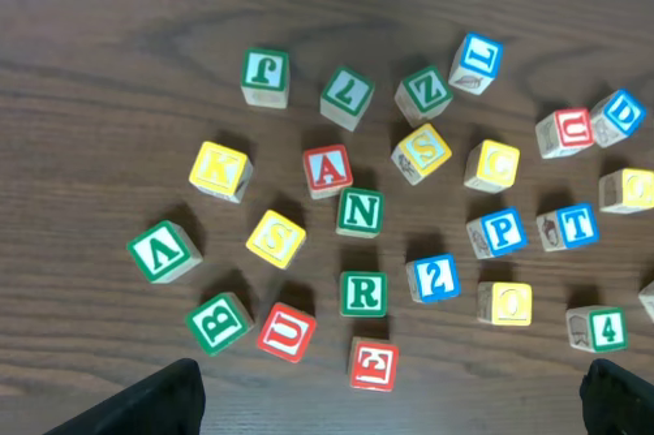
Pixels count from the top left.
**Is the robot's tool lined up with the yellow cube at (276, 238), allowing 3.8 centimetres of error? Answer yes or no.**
No

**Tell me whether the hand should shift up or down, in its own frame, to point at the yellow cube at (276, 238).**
down

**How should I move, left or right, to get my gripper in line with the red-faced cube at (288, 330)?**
left

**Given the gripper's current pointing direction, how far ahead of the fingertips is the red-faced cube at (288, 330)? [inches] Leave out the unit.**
5.9

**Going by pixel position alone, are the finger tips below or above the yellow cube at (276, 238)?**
Below

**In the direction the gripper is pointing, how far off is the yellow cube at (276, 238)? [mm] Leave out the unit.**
182

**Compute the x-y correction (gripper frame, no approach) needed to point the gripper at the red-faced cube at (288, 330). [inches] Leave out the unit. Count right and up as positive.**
-2.6, -4.1

